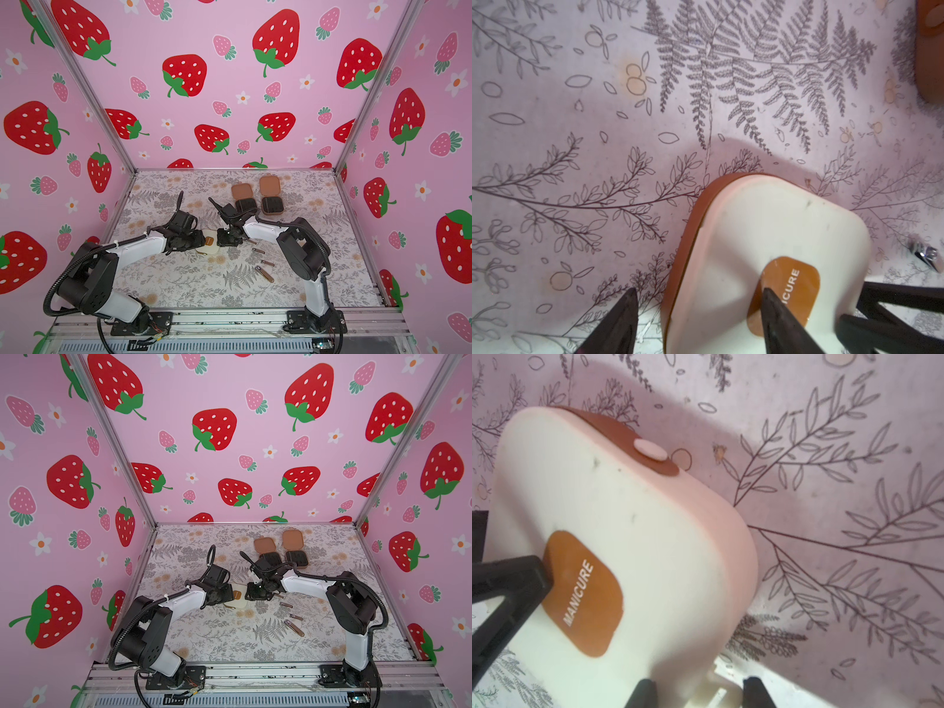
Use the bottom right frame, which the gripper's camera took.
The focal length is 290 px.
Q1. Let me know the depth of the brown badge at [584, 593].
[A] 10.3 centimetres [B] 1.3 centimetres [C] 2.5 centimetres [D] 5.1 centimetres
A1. [A]

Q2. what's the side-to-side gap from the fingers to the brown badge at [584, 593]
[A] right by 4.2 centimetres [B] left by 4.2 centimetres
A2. [B]

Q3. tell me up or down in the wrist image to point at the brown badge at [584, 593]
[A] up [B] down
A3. [A]

